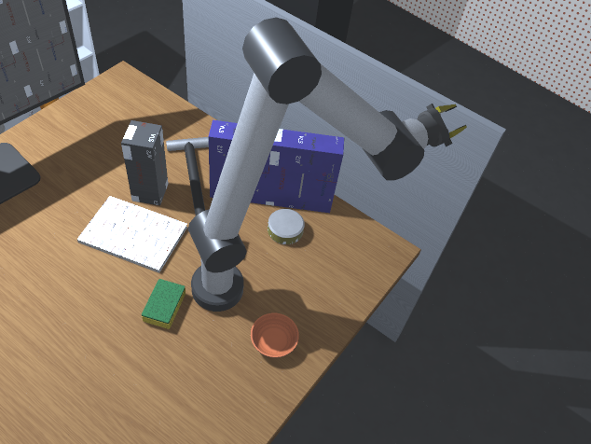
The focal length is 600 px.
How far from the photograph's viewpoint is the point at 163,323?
122.0 centimetres

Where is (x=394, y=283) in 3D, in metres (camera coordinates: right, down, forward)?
(0.226, 0.139, 1.362)

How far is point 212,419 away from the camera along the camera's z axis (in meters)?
1.133

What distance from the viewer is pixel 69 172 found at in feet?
4.802

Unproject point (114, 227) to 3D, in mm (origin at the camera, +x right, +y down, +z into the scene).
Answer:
(-413, 12, 1362)

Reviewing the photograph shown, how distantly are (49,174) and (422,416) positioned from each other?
146.5 centimetres

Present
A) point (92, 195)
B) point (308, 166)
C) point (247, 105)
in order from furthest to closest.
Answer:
point (92, 195) > point (308, 166) > point (247, 105)

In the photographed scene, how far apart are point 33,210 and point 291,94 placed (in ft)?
2.642

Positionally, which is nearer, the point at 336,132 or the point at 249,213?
the point at 249,213

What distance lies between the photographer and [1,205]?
4.539 ft

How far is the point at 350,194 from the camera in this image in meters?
1.892

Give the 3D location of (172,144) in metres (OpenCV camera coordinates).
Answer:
(-0.312, -0.198, 1.520)

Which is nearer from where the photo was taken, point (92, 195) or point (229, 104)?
point (92, 195)

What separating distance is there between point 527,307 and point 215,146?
164.8cm

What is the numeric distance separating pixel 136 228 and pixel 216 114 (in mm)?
814

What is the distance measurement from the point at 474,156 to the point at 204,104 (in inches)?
39.33

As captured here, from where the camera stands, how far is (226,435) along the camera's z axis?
1.118 m

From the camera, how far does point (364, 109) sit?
0.965 metres

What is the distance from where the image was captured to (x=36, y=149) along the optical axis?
149.7 centimetres

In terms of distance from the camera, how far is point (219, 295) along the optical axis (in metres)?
1.257

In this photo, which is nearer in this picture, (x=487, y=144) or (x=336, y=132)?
(x=487, y=144)

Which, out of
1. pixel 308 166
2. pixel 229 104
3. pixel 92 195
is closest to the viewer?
pixel 308 166

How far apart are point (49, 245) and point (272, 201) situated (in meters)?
0.515
